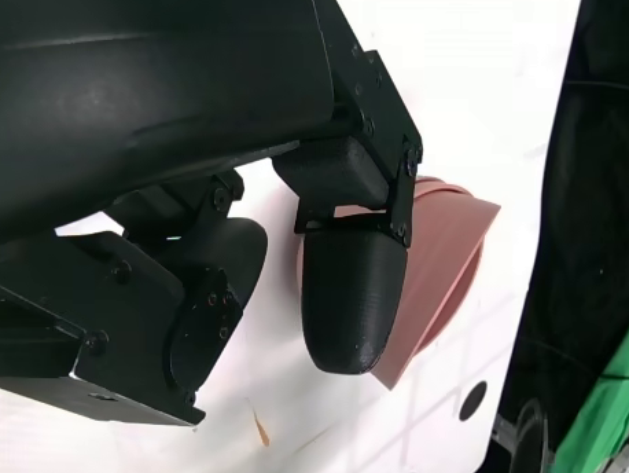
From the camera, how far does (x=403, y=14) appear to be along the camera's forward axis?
331 mm

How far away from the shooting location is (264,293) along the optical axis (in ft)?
1.104

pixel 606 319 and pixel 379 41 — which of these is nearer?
pixel 379 41

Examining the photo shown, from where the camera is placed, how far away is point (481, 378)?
0.676m

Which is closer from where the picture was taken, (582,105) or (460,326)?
(460,326)

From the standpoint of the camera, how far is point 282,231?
1.074ft

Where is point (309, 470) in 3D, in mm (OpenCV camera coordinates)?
(-4, 202, 458)

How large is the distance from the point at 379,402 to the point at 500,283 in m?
0.207

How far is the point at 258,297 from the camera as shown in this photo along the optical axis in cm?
33.5

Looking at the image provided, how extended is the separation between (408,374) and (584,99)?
56.4 centimetres

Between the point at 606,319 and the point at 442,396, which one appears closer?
the point at 442,396

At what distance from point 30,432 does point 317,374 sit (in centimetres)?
20.5

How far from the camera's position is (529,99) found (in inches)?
19.16

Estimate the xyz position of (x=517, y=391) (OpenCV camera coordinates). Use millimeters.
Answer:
(430, 328, 1115)

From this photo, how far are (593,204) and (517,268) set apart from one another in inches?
13.48

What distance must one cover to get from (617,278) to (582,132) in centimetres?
25.3

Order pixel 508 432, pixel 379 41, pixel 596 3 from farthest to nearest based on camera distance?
pixel 508 432 > pixel 596 3 > pixel 379 41

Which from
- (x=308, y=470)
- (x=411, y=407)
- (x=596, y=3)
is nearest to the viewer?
(x=308, y=470)

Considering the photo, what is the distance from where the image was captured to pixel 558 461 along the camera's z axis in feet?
3.566

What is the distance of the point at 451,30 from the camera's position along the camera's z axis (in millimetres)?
370

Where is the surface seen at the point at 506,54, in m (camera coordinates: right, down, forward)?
(0.153, -0.145, 0.431)

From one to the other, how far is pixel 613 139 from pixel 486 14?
53.3 cm

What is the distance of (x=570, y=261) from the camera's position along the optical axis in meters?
0.931
